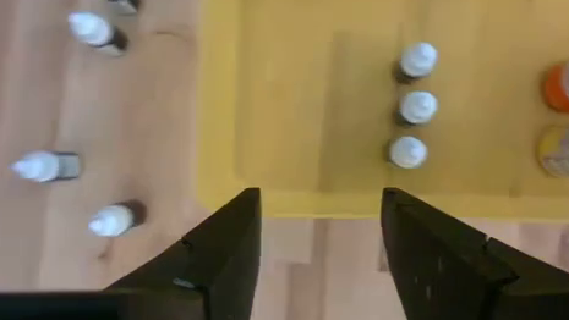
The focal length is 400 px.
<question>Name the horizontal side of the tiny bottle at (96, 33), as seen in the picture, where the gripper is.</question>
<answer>right</answer>
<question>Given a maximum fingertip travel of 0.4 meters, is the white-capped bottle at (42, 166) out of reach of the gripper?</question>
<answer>no</answer>
